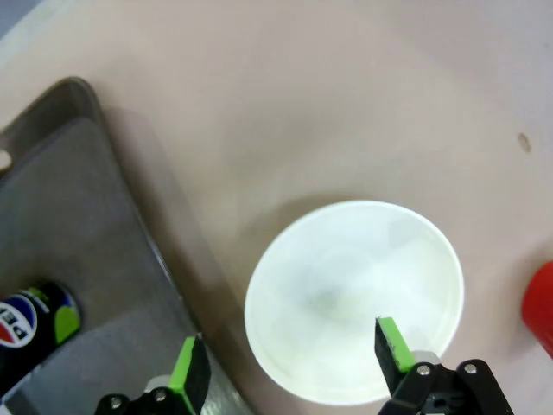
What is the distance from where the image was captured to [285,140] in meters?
0.177

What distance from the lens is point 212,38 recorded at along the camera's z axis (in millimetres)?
167

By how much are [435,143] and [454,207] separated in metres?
0.046

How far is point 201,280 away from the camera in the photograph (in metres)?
0.181

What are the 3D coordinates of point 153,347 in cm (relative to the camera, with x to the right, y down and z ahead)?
(-7.4, 8.6, 17.9)

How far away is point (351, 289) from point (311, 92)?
0.118m

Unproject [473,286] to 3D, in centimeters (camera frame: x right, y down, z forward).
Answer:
(15.4, 5.5, 19.9)

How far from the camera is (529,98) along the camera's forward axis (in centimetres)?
18.6

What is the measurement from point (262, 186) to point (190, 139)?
50 mm

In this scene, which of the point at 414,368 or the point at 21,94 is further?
the point at 21,94

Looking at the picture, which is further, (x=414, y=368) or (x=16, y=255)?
(x=16, y=255)

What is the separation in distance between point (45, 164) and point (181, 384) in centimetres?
15.7

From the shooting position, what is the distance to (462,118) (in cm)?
18.4

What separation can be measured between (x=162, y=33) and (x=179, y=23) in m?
0.012

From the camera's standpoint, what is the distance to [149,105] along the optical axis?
16.9cm

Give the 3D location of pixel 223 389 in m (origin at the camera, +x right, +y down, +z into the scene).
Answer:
(-0.031, 0.119, 0.188)

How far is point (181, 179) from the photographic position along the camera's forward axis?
17.5cm

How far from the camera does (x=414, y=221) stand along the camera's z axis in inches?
6.33

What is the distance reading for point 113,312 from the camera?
17.4 cm

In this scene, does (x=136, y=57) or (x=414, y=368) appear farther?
(x=136, y=57)

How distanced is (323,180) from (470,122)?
12.0 centimetres
